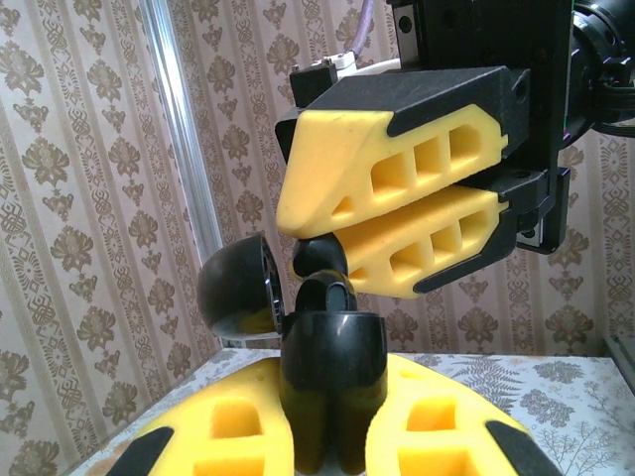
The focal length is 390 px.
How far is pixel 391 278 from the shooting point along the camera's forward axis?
112 mm

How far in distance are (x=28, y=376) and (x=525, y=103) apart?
0.67m

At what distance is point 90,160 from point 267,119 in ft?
1.05

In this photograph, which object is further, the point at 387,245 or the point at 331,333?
the point at 387,245

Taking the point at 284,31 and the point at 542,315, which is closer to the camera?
the point at 542,315

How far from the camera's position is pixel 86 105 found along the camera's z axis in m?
0.64

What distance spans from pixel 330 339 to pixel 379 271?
0.152ft

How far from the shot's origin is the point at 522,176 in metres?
0.12

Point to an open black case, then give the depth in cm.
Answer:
(332,368), 6.6 cm

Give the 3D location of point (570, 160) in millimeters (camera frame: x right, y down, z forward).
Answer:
(374, -118, 575)

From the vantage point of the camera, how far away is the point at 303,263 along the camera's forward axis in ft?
0.33

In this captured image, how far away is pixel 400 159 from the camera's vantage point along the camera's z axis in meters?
0.10

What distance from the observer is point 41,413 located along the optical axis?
21.22 inches

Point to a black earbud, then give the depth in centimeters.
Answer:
(319, 256), 9.9 centimeters

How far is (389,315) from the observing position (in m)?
0.75

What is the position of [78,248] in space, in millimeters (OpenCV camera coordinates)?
(-385, 16, 610)

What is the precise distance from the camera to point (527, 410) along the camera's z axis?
1.598 ft

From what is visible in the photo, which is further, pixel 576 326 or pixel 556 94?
pixel 576 326

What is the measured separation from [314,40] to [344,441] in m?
0.73
